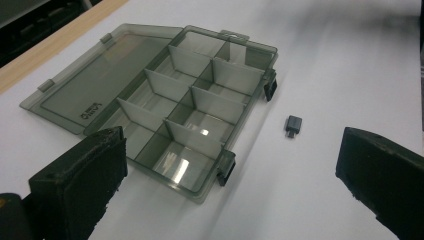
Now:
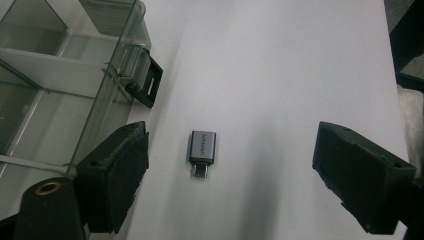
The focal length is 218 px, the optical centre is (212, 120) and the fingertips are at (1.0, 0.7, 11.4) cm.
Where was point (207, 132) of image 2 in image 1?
[297, 117]
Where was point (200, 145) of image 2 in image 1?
[293, 121]
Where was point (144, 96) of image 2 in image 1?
[269, 93]
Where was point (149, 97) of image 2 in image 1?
[270, 95]
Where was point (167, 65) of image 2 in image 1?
[279, 84]
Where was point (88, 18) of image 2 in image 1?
[243, 56]
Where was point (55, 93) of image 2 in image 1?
[220, 86]
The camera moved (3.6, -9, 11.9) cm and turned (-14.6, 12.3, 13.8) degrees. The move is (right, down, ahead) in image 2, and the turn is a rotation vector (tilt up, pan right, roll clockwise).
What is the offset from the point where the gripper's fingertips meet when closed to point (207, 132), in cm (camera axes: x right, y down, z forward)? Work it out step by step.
Same point in image 1: (297, 117)
Lens distortion: small
Without the rotation = (297, 117) rotated by (14.6, -12.3, -13.8) degrees = (240, 47)
Shift in y = 47 - 132 = -85 px
Pixels from centre = 47 - 120 = -73 px
Depth = (focal length * move down - pixels from centre * move ahead) / shift = (218 * (-9) - (-73) * 11.9) / (-85) = (-1962 - (-868.7)) / (-85) = -1093.3 / (-85) = 12.9 cm
Right of the camera = (x - centre x) * depth / focal length = (207 - 212) * 12.9 / 218 = -0.3 cm
Down from the camera = (y - centre y) * depth / focal length = (132 - 120) * 12.9 / 218 = 0.7 cm
From the fingertips = (right, down, depth) - fingertips = (-0.3, 0.7, 12.9) - (1.0, 0.7, 11.4) = (-1.3, 0.0, 1.5) cm
If I closed now, would that point be between the fingertips? maybe
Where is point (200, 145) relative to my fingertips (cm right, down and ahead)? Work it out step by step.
Same point in image 1: (293, 121)
Lens distortion: small
Without the rotation = (293, 121) rotated by (14.6, -12.3, -13.8) degrees = (237, 52)
Shift in y = 52 - 145 = -93 px
Pixels from centre = 52 - 120 = -68 px
Depth = (focal length * move down - pixels from centre * move ahead) / shift = (218 * (-9) - (-68) * 11.9) / (-93) = (-1962 - (-809.2)) / (-93) = -1152.8 / (-93) = 12.4 cm
Right of the camera = (x - centre x) * depth / focal length = (200 - 212) * 12.4 / 218 = -0.7 cm
Down from the camera = (y - centre y) * depth / focal length = (145 - 120) * 12.4 / 218 = 1.4 cm
From the fingertips = (right, down, depth) - fingertips = (-0.7, 1.4, 12.4) - (1.0, 0.7, 11.4) = (-1.7, 0.7, 1.0) cm
If I closed now, would that point be between the fingertips? maybe
